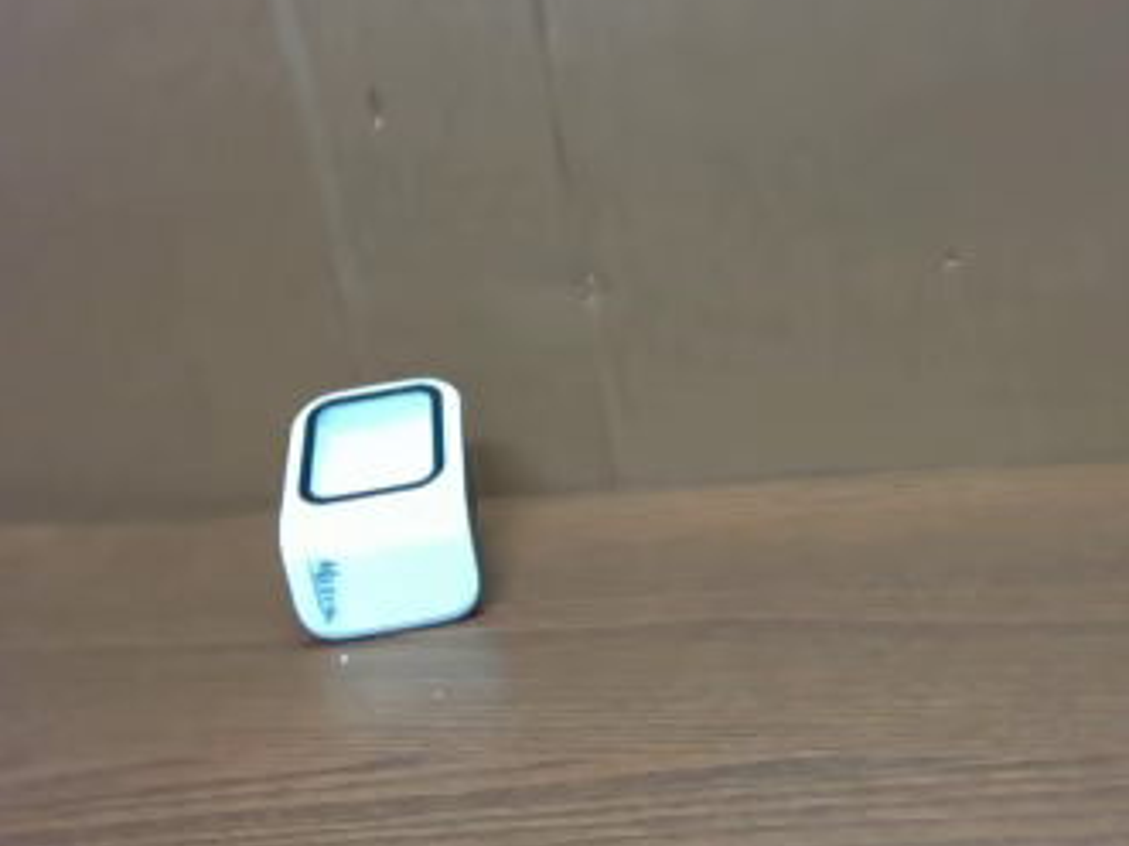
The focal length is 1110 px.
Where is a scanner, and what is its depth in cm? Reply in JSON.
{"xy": [380, 509], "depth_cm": 51.5}
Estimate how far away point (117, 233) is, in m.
0.657
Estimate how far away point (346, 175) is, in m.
0.614
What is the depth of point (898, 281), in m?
0.587
